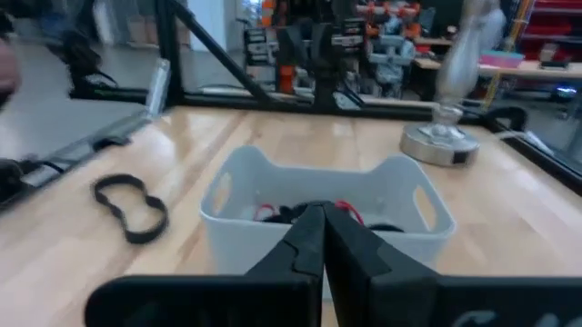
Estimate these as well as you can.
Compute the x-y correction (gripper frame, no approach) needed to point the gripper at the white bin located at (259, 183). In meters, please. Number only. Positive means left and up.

(+0.047, -0.078)

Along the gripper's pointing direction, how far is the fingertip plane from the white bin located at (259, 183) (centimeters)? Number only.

20.2

